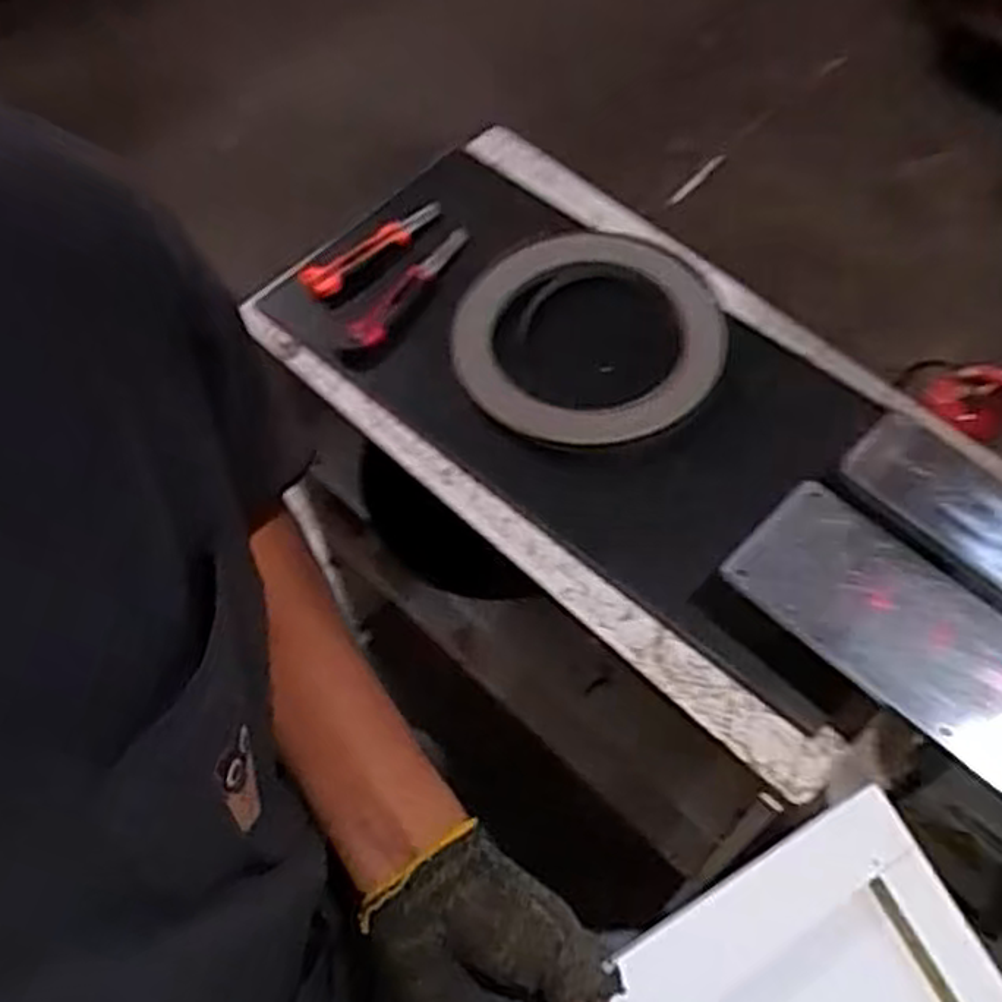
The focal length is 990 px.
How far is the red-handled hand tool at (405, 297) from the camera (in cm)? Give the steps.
Edge pixels: (346, 352), (468, 236)
True size parallel to the image plane ~ 18.7 cm
Size in pixels = sqrt((468 - 346)**2 + (352 - 236)**2) = 168 px
Distance from the camera = focal length * true size / size in pixels = 990 * 18.7 / 168 = 110.2 cm
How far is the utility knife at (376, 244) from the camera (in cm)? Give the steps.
Edge pixels: (304, 288), (440, 214)
True size parallel to the image plane ~ 17.5 cm
Size in pixels = sqrt((440 - 304)**2 + (288 - 214)**2) = 155 px
Distance from the camera = focal length * true size / size in pixels = 990 * 17.5 / 155 = 111.8 cm
